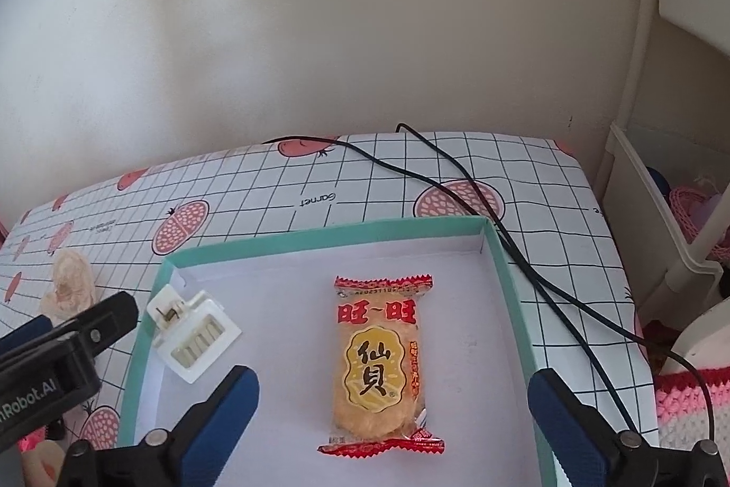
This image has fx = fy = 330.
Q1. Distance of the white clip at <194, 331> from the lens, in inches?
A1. Its depth is about 6.4 in.

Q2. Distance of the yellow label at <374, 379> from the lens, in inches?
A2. Its depth is about 5.6 in.

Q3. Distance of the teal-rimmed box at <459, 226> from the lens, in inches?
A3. Its depth is about 7.7 in.

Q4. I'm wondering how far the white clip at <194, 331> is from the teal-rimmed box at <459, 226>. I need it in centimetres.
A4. ~17.0 cm

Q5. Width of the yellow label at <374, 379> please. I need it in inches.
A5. 1.0 in or so.

